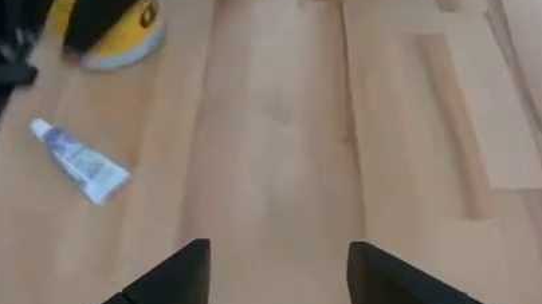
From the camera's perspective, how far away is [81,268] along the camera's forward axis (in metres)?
0.311

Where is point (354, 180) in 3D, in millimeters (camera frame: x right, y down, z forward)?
(64, 22, 340)

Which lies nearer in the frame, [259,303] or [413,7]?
[259,303]

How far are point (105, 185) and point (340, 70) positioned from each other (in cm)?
23.3

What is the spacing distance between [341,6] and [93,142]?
0.938 ft

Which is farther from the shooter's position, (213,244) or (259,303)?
(213,244)

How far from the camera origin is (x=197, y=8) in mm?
488

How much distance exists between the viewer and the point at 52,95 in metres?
0.425

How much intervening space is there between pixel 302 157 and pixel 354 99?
0.076 m

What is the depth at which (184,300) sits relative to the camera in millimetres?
69

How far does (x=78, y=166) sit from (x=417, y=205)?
0.893 feet

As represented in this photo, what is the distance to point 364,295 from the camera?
92 millimetres

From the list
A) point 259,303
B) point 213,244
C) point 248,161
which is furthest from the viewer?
point 248,161

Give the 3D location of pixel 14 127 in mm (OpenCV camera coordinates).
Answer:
(-245, -23, 403)

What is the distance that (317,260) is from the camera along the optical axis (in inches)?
11.92

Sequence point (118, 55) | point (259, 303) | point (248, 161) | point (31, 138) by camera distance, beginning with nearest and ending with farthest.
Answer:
point (259, 303), point (248, 161), point (31, 138), point (118, 55)

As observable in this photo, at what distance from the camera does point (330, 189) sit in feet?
1.104

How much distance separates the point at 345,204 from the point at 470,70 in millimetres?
179

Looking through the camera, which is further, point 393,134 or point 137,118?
point 137,118

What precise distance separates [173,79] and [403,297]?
1.245 feet

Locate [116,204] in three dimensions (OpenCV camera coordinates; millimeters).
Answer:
(-125, 42, 343)

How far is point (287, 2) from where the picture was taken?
481 mm

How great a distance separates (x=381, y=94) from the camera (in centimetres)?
39.1
